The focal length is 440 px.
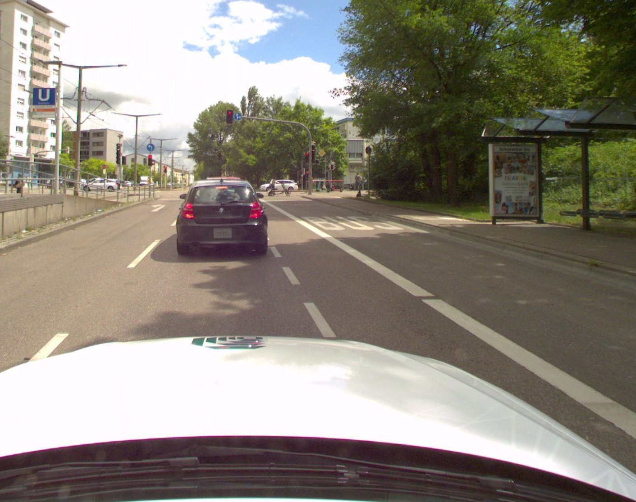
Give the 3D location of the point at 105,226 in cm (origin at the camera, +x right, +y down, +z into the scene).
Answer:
(-624, -61, 1197)

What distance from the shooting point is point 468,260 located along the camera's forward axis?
329 inches

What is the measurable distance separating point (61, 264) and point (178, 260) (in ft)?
6.55

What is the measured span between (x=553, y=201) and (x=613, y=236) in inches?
336

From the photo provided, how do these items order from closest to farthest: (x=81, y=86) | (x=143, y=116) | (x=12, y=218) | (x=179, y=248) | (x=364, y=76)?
(x=179, y=248)
(x=12, y=218)
(x=364, y=76)
(x=81, y=86)
(x=143, y=116)

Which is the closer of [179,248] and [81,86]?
[179,248]

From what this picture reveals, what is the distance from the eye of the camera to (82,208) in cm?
1368

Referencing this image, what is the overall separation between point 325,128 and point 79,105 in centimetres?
3698

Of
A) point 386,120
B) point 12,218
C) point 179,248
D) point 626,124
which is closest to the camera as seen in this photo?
point 179,248

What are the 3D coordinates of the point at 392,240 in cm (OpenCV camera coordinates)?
(155, -29, 1050)

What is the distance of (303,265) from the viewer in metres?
7.43

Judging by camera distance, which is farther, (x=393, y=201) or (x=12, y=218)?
(x=393, y=201)

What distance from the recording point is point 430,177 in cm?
2499

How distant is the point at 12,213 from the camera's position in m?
8.79

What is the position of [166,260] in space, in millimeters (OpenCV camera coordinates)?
(-2640, 203, 7345)

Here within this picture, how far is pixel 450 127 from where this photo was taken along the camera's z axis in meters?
19.1

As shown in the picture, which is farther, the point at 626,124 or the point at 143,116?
the point at 143,116

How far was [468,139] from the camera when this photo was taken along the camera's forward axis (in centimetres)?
1903

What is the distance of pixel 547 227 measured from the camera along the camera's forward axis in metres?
12.7

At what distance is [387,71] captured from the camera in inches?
814

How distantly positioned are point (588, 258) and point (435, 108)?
10.2m

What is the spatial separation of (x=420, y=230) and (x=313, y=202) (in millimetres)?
12386

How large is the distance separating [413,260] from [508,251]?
2.36 metres
